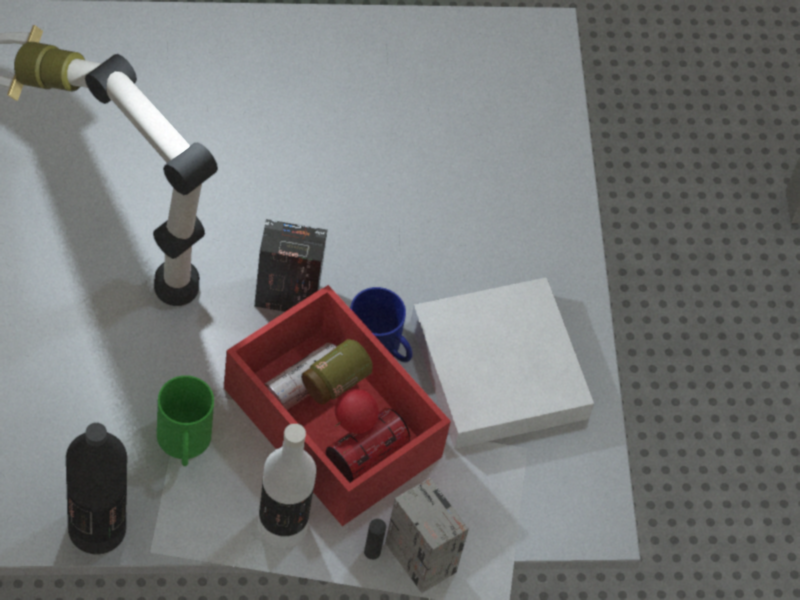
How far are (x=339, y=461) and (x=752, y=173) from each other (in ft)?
5.930

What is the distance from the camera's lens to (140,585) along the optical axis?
4.692 metres

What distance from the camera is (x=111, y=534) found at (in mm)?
3708

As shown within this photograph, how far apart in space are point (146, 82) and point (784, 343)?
1.581m

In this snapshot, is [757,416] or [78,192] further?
[757,416]

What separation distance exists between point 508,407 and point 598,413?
6.41 inches

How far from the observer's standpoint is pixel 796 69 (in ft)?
17.971

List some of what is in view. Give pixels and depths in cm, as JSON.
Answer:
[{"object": "can", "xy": [369, 445], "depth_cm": 381.7}]

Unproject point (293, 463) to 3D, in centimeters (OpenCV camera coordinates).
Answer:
(-15.3, 23.6, 359.7)

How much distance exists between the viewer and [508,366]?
12.896 feet

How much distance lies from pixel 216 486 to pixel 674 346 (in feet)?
4.982

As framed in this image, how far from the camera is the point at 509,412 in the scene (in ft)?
12.757

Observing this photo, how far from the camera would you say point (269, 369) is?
12.931 ft

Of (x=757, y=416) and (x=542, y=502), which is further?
(x=757, y=416)

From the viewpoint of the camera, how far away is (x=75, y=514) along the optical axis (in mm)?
3660

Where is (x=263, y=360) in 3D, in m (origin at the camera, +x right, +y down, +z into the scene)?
(-0.214, 0.095, 3.920)

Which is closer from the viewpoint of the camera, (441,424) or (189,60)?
(441,424)

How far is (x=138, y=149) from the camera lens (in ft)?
13.565
